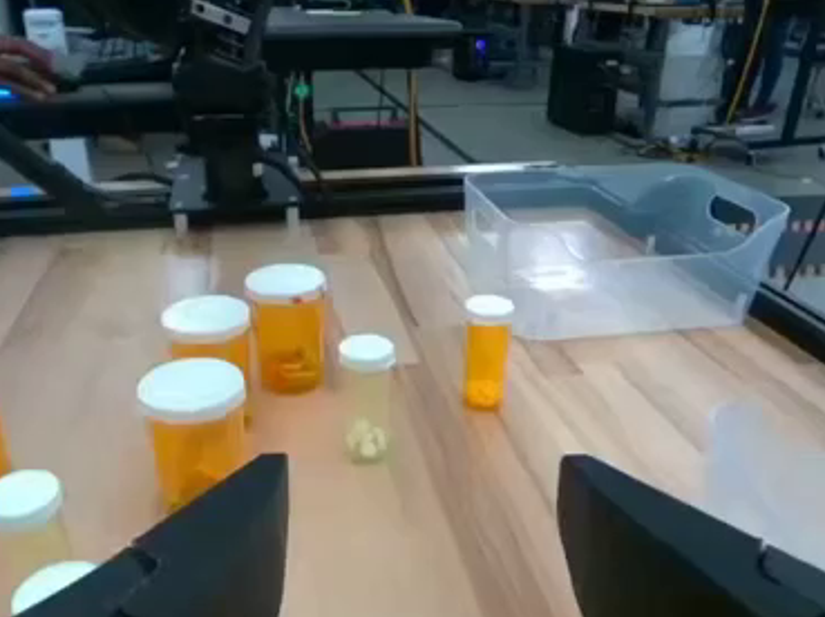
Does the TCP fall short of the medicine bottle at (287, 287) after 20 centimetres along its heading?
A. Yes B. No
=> A
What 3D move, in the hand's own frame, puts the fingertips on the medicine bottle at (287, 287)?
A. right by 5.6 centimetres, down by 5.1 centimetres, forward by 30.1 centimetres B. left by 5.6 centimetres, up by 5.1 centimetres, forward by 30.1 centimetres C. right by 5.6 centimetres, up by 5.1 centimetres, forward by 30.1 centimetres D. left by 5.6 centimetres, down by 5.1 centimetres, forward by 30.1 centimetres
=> D
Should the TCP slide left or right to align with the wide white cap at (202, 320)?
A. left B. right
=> A
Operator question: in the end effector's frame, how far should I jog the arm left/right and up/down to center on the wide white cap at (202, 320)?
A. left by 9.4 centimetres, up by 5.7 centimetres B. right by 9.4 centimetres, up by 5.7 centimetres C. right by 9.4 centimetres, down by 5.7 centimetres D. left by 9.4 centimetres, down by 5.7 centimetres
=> D
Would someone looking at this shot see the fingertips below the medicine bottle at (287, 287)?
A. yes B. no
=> A
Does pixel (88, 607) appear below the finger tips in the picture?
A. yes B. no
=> A
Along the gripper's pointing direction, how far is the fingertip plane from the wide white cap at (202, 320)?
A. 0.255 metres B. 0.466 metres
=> A
